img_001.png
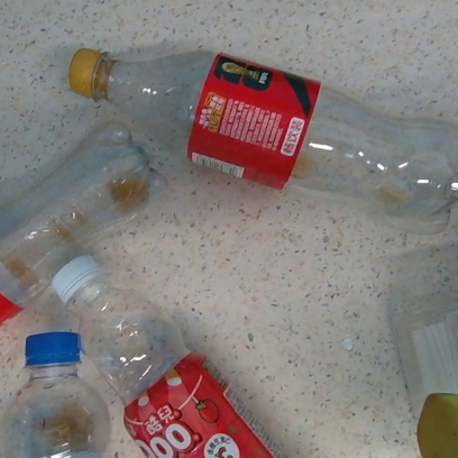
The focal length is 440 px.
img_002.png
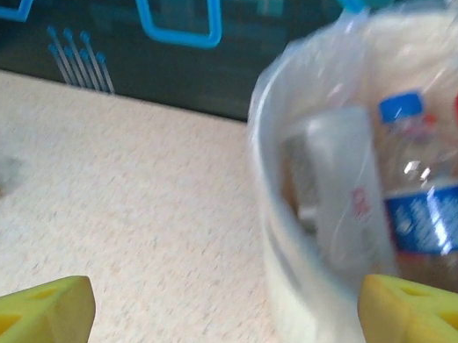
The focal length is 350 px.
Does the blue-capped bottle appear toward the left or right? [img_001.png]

Left

